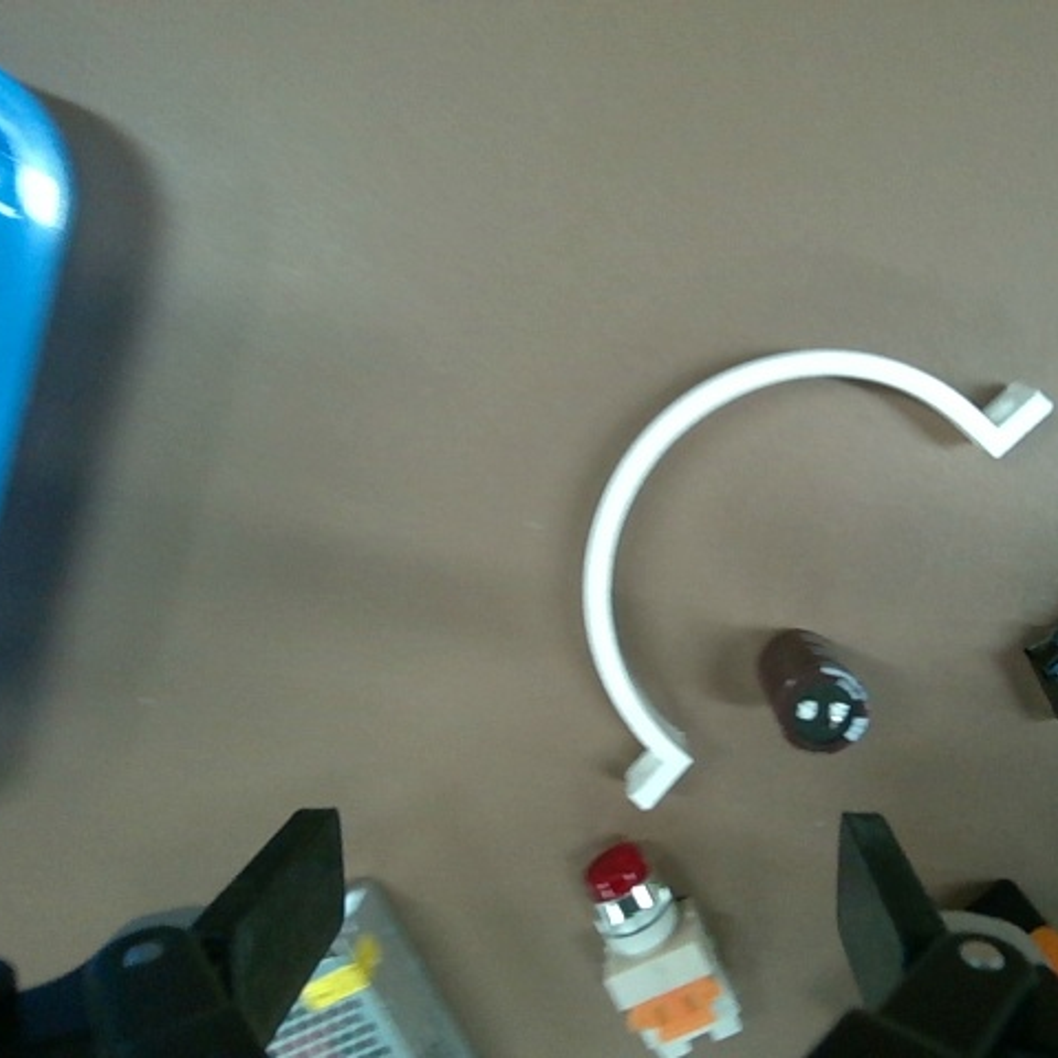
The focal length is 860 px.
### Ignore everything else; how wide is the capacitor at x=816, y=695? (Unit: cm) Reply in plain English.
The capacitor at x=816, y=695 is approximately 2.7 cm in width.

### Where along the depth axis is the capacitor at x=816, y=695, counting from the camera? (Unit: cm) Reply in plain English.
Looking through the camera, the capacitor at x=816, y=695 is about 27.2 cm away.

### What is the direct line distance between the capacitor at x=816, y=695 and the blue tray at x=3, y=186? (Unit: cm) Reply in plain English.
Measured point to point, the capacitor at x=816, y=695 and the blue tray at x=3, y=186 are 31.7 cm apart.

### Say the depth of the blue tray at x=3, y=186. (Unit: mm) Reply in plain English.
The z-distance from the camera to the blue tray at x=3, y=186 is 283 mm.

